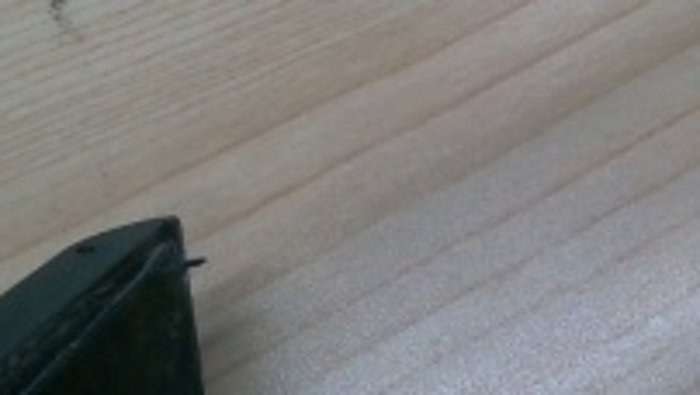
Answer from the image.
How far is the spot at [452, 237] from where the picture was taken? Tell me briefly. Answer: Roughly 10.3 centimeters.
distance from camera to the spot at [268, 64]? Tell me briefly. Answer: Roughly 12.2 centimeters from the viewpoint.
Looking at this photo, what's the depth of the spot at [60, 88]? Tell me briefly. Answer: The depth is 12.6 centimeters.
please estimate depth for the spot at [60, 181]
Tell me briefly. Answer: Depth: 11.8 centimeters.
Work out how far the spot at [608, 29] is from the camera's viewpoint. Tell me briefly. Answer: I'd estimate 11.5 centimeters.
